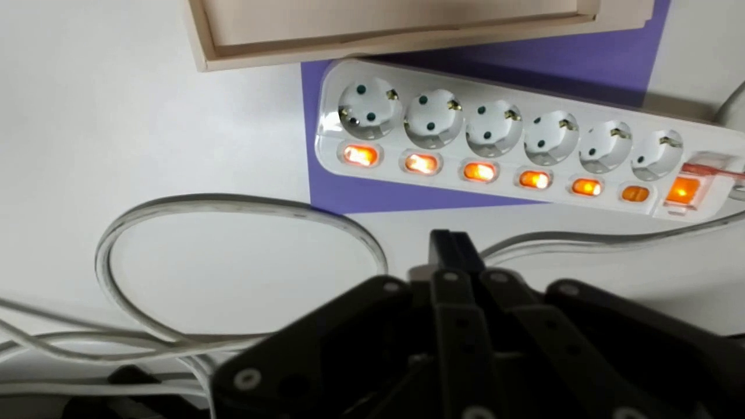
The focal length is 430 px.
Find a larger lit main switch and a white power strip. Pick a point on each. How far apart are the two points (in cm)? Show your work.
Larger lit main switch: pixel (681, 191), depth ≈ 32.3 cm
White power strip: pixel (515, 156), depth ≈ 29.0 cm
Offset across the image ≈ 13.8 cm
Depth offset = 32.3 - 29.0 = 3.3 cm
Distance = √(offset across the image² + depth offset²) = √(13.8² + 3.3²) = 14.2 cm
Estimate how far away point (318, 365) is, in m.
0.092
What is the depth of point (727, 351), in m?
0.096
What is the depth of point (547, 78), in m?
0.312
